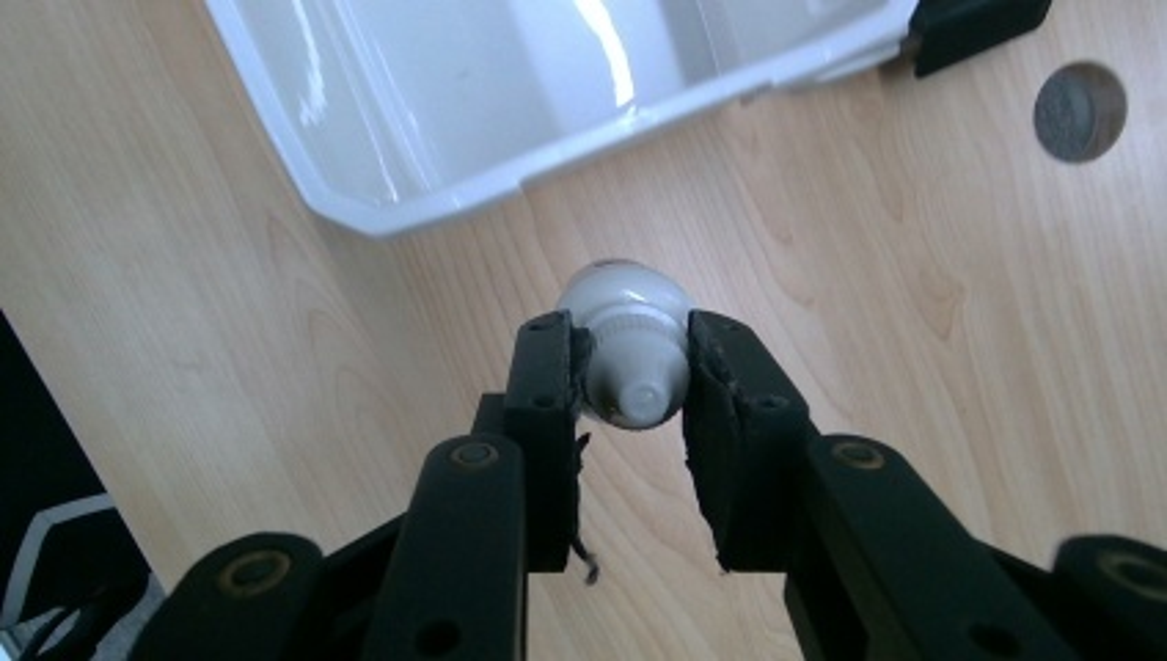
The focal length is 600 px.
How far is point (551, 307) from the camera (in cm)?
28.7
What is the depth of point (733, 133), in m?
0.283
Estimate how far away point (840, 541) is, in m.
0.061
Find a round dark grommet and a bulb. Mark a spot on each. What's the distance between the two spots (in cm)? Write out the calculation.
Round dark grommet: pixel (1080, 114), depth: about 29.9 cm
Bulb: pixel (623, 323), depth: about 10.5 cm
Difference in the image plane: about 26.6 cm
Depth difference = 29.9 - 10.5 = 19.4 cm
Straight-line distance = sqrt(difference in the image plane^2 + depth difference^2) = sqrt(26.6^2 + 19.4^2) = 32.9 cm
